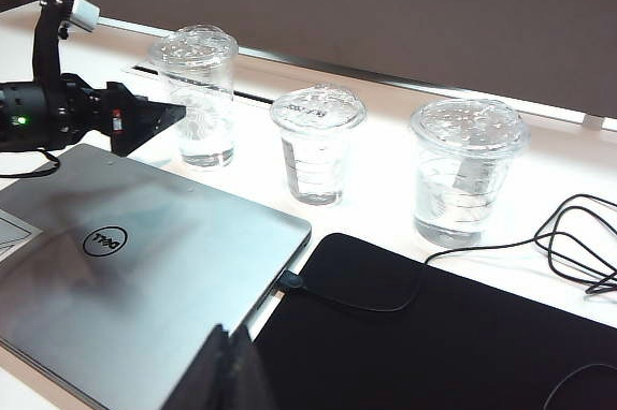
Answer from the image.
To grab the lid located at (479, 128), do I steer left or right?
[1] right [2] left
[1]

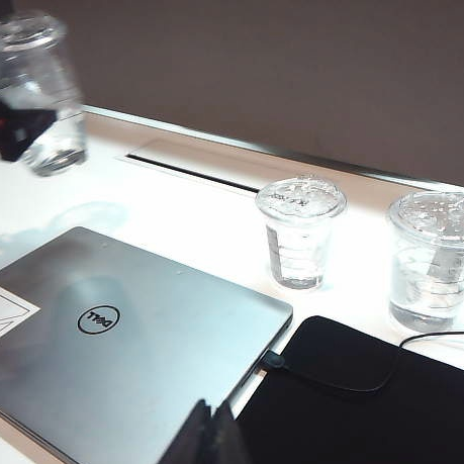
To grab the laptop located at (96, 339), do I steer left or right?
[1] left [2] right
[1]

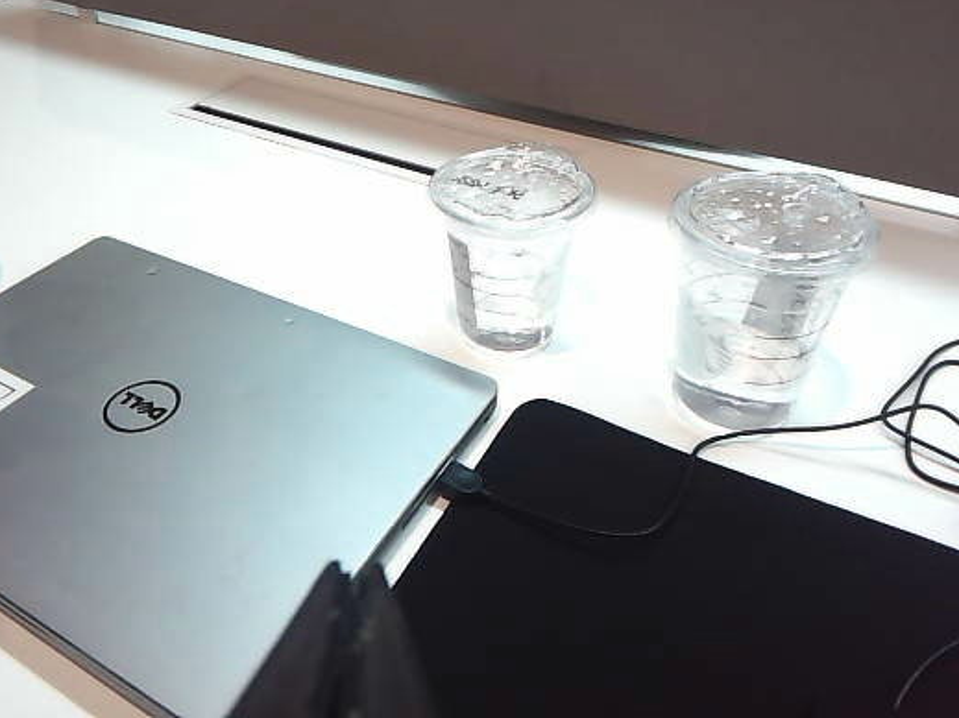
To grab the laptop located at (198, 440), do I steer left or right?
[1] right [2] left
[2]

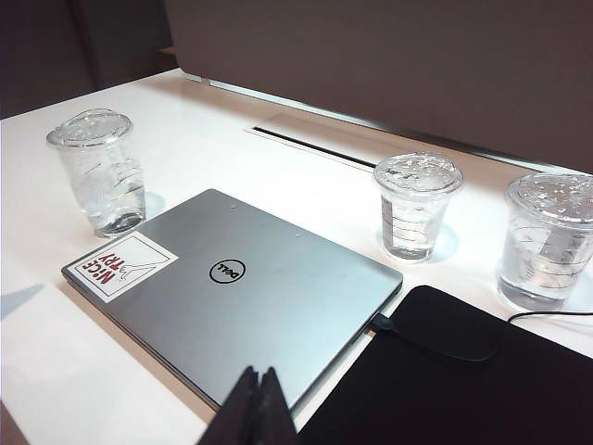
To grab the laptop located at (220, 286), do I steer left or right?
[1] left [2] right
[1]

